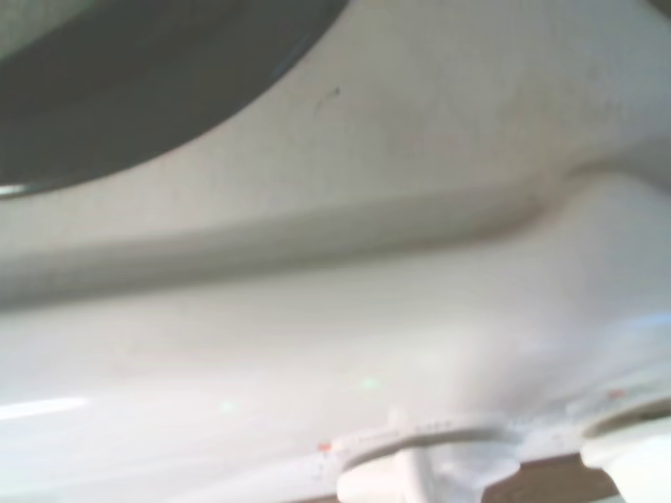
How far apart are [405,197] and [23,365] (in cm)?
7.8

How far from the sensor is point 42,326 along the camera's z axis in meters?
0.112

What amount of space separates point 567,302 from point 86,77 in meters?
0.102

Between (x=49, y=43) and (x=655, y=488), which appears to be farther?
(x=655, y=488)

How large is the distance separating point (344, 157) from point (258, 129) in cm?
1.8

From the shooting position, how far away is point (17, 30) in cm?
12.2

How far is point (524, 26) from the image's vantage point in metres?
0.134

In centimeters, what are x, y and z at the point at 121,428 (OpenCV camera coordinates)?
(-4.2, 3.3, 11.9)

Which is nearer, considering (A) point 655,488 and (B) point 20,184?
(B) point 20,184

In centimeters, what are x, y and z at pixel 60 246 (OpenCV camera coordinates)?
(-5.6, -0.2, 12.4)

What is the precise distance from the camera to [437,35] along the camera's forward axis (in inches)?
5.23

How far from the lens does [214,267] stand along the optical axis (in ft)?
0.400

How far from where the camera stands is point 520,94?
133 mm

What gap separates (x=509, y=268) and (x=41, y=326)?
8.5cm

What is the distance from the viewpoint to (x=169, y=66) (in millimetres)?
124

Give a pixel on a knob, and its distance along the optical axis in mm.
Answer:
[419,480], 150 mm

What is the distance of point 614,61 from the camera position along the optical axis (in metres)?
0.136
